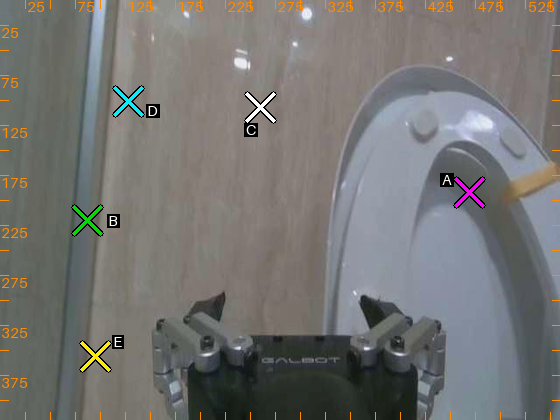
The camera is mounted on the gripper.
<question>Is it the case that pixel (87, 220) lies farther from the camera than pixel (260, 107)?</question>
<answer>no</answer>
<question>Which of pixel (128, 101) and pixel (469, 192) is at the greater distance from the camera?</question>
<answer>pixel (128, 101)</answer>
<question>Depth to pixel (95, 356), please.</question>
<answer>568 mm</answer>
